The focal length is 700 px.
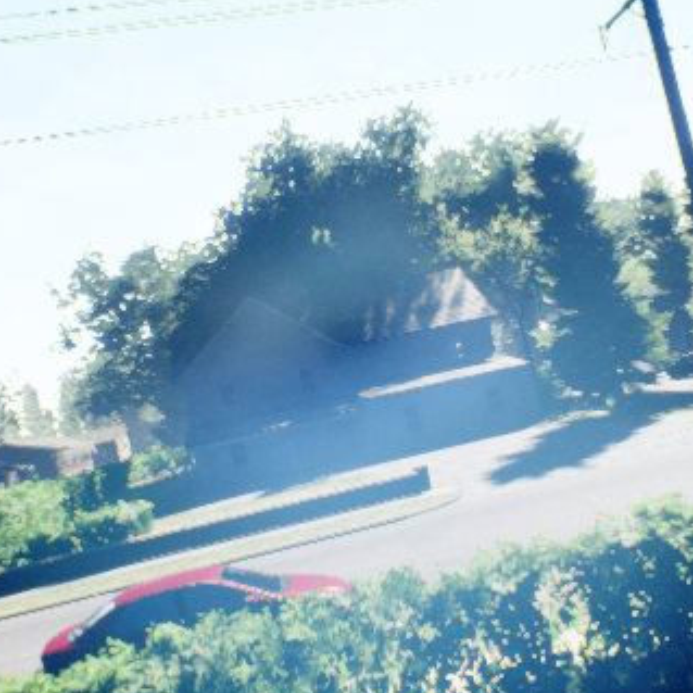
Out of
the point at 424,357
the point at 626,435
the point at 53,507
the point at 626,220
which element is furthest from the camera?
the point at 626,220

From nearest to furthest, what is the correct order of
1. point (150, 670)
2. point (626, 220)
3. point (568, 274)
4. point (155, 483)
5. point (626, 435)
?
point (150, 670) < point (626, 435) < point (568, 274) < point (155, 483) < point (626, 220)

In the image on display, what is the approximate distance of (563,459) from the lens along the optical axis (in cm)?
2504

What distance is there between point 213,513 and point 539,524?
18179 mm

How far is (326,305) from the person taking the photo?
159ft

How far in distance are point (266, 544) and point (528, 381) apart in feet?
79.6

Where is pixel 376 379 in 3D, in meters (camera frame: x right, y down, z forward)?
(1.97, 2.12, 44.28)

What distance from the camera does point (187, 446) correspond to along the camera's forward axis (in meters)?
37.7

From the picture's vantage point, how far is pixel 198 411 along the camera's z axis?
42951mm

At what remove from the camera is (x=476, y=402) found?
4024 cm

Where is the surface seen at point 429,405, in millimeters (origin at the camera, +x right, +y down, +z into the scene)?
(4759, 3401, 39829)

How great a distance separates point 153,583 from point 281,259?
162 feet

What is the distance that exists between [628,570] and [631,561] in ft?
0.78

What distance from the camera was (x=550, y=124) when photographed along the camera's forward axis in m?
38.1

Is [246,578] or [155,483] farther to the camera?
[155,483]

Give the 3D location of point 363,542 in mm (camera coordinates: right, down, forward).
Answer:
(479, 5261, 18674)

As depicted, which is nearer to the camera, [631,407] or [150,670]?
[150,670]

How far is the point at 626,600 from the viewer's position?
7.93 meters

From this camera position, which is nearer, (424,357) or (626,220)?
(424,357)

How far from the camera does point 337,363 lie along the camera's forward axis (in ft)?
146

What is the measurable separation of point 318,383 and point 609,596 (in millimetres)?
36735

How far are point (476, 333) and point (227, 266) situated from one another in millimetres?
26101

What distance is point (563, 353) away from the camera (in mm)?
36189
